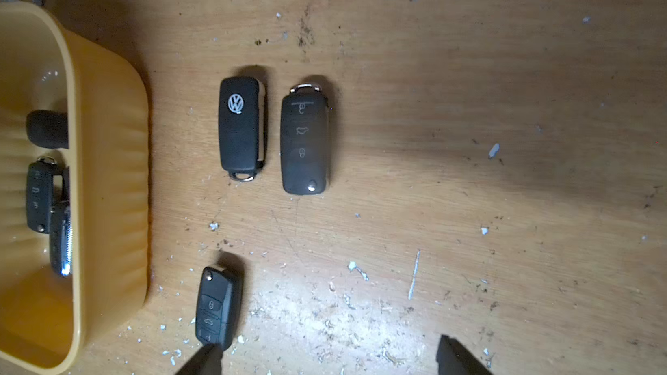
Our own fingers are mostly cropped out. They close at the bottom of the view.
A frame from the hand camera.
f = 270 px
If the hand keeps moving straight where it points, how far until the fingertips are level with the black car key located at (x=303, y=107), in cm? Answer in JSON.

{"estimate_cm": 11.9}

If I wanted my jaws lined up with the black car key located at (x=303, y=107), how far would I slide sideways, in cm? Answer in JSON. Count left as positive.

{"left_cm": 1.4}

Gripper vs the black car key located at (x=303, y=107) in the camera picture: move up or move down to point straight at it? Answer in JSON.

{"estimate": "up"}

